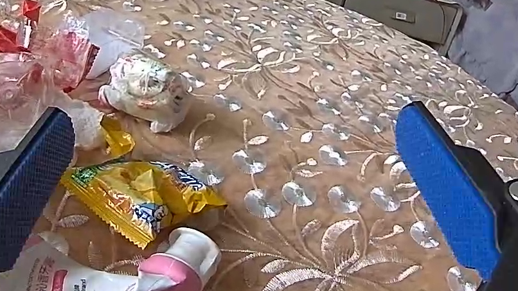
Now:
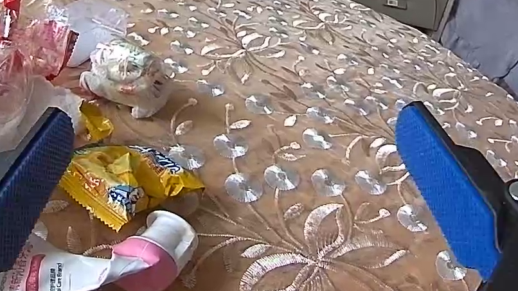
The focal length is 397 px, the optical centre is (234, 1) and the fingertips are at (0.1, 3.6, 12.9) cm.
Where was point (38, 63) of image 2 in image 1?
[56, 75]
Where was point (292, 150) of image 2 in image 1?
[309, 166]
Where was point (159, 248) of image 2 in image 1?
[185, 266]
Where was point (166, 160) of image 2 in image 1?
[188, 176]
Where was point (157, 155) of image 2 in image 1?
[178, 172]
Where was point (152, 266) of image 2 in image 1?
[179, 283]
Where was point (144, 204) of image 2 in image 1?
[168, 221]
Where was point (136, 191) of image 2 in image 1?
[160, 208]
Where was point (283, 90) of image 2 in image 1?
[298, 106]
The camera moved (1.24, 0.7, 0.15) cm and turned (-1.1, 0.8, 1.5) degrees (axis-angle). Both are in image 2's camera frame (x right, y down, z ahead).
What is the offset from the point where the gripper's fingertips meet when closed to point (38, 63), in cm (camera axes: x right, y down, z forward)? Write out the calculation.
In image 1: (56, 75)
Lens distortion: too large to triangulate
Depth: about 28.1 cm
Right of the camera: about -15.4 cm
Down from the camera: about 4.8 cm
From the fingertips = (right, down, depth) - fingertips = (-15.4, 4.8, 28.1) - (0.1, 3.6, 12.9) = (-15.5, 1.2, 15.2) cm
If I closed now, would that point be between the fingertips? no
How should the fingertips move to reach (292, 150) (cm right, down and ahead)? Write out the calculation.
In image 1: (309, 166)
Lens distortion: too large to triangulate
Depth: about 27.8 cm
Right of the camera: about 4.3 cm
Down from the camera: about 11.1 cm
From the fingertips = (right, down, depth) - fingertips = (4.3, 11.1, 27.8) - (0.1, 3.6, 12.9) = (4.2, 7.5, 14.9) cm
If I closed now, would that point be between the fingertips? no
